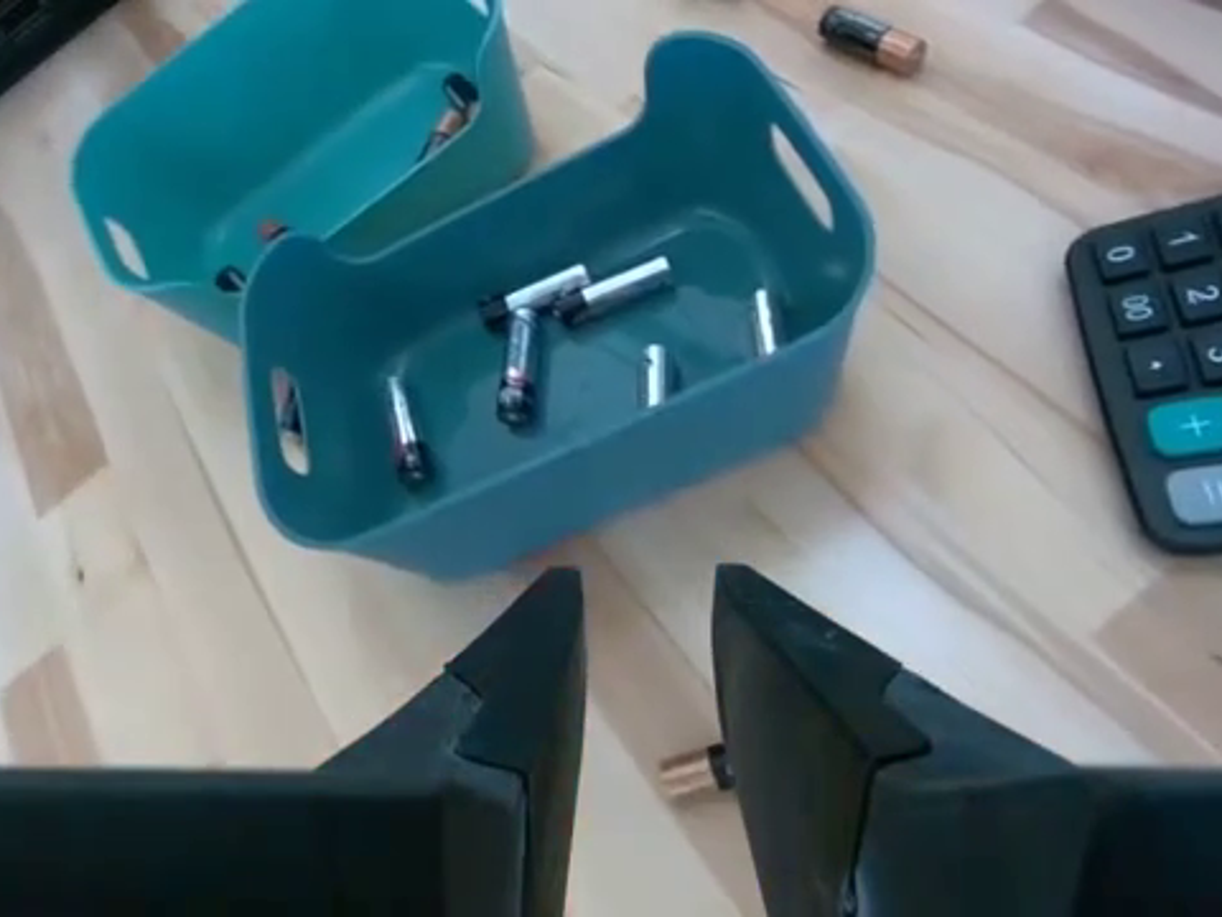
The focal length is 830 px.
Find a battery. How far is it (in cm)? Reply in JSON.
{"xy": [617, 291], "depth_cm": 33.5}
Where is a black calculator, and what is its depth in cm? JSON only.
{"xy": [1218, 284], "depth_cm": 25.2}
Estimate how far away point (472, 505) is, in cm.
24.2
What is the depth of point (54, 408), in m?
0.445
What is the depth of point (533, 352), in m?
0.338
